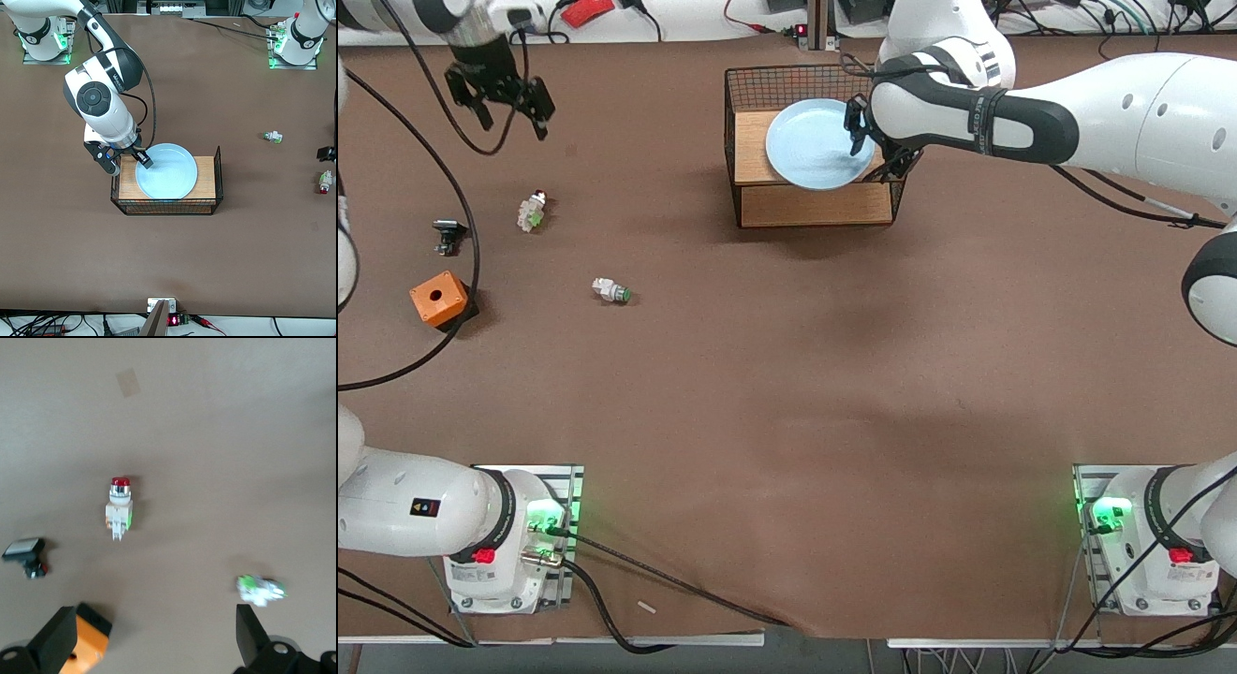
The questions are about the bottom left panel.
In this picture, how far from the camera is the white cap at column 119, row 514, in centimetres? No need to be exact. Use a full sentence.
Along the camera's viewing axis, the white cap at column 119, row 514 is 36 centimetres out.
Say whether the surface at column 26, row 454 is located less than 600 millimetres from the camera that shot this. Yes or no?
yes
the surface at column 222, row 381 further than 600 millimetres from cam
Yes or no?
no
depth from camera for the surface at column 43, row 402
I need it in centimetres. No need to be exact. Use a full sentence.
The z-distance from the camera to the surface at column 43, row 402 is 35 centimetres.
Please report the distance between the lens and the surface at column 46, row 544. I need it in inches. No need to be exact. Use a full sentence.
The surface at column 46, row 544 appears at a camera distance of 17 inches.
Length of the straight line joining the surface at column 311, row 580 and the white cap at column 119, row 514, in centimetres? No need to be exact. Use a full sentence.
The 3D distance between the surface at column 311, row 580 and the white cap at column 119, row 514 comes to 32 centimetres.
